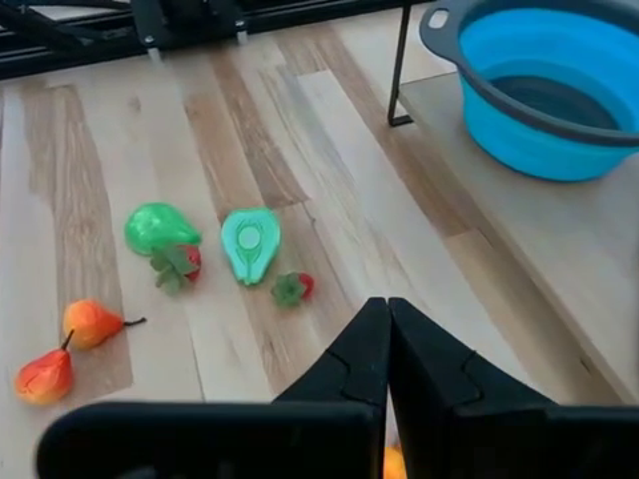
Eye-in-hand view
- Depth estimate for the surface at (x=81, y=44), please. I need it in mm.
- 518 mm.
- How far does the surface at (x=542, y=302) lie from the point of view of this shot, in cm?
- 34.0 cm.
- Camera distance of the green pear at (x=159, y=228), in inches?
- 14.4 in.
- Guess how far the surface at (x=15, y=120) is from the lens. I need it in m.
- 0.476 m.
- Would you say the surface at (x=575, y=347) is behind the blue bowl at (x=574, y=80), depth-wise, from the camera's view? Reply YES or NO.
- NO.
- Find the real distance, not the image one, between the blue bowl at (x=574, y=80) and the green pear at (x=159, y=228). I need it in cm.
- 40.3 cm.
